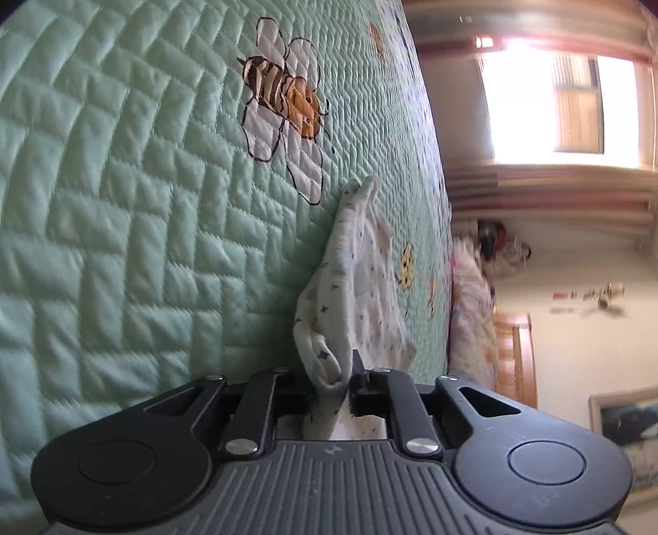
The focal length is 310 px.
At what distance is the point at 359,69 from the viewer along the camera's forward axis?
313mm

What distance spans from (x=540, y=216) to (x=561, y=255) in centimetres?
49.4

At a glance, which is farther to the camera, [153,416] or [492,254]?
[492,254]

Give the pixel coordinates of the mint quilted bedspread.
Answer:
(123, 206)

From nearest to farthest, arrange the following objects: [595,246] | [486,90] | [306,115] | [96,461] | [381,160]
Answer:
1. [96,461]
2. [306,115]
3. [381,160]
4. [486,90]
5. [595,246]

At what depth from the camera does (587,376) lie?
4.588 ft

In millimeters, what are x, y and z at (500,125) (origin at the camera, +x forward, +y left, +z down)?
(2085, -1427, -1354)

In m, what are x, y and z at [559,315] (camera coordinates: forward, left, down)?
(1.817, -1.671, 0.229)

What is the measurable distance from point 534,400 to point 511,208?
4.898ft

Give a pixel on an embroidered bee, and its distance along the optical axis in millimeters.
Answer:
(284, 91), 171 millimeters

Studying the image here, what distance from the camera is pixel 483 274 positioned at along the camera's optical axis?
2.346 metres

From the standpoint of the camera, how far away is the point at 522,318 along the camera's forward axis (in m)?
1.817

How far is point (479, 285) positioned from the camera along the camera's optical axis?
1.497 m

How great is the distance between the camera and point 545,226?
2.154 meters

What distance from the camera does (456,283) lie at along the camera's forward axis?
4.829ft

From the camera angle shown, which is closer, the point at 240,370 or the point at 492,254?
the point at 240,370

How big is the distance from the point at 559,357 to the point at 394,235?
75.34 inches

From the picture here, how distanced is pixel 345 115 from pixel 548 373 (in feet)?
6.550

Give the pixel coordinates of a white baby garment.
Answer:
(358,268)

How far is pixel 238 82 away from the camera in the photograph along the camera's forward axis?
0.130 m
